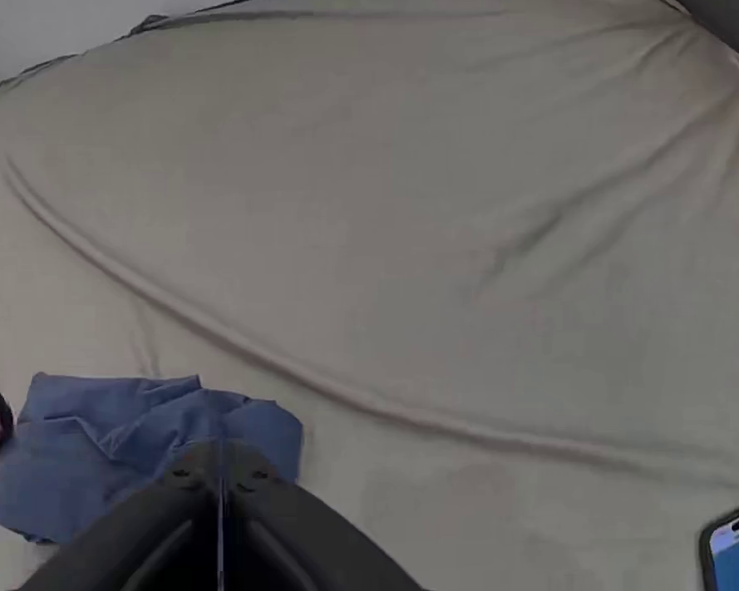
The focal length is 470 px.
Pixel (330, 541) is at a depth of 7.6 cm.
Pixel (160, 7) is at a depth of 111.4 cm.
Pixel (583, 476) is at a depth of 32.1 cm.
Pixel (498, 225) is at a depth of 47.0 cm.
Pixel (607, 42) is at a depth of 68.4 cm.
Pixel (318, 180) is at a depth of 54.7 cm.
